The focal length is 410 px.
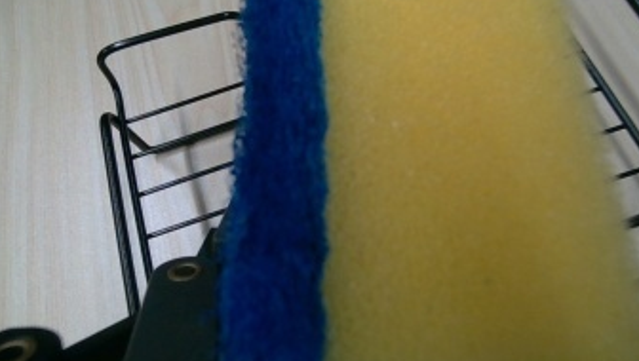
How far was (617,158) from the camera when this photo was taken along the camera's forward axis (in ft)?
0.639

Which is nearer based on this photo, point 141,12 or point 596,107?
point 596,107

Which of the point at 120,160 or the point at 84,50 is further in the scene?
the point at 84,50

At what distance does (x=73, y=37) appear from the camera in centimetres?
23.7

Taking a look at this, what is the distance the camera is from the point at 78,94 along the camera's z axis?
0.224 metres

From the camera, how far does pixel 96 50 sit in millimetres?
233

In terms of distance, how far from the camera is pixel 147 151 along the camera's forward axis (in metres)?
0.207

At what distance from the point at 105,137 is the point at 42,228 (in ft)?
0.246

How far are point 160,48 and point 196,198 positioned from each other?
3.71 inches

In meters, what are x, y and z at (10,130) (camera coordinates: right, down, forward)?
(-0.170, -0.028, 0.220)

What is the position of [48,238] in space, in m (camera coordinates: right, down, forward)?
(-0.133, 0.029, 0.198)

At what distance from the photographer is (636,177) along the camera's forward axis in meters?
0.191

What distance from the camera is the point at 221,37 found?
0.750ft

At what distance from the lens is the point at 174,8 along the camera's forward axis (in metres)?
0.238

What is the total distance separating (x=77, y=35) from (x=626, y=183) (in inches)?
11.80

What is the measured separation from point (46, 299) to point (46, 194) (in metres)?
0.053

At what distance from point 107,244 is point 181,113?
7.5 cm

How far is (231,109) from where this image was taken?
0.213m

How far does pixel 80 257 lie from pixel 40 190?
45 millimetres

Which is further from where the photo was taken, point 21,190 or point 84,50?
point 84,50

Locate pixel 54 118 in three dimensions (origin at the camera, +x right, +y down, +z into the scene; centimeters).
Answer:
(-14.6, -3.4, 22.0)
